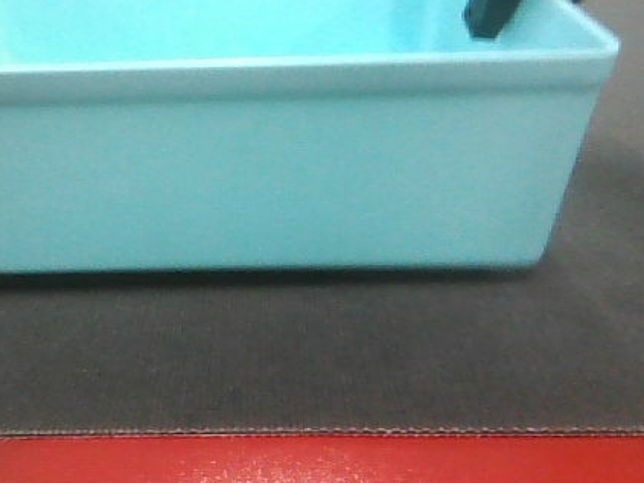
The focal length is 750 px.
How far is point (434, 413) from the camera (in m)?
0.261
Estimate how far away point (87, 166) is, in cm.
30.1
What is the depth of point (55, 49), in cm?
51.3
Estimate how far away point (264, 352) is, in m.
0.296
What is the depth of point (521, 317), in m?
0.314
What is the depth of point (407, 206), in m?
0.311
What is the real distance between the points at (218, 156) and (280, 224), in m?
0.042
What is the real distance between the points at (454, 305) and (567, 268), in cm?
6.5
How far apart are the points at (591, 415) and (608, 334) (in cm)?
5.4
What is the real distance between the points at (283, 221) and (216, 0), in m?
0.232
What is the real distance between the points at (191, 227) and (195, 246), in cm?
1.0
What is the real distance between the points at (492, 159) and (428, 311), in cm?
7.0
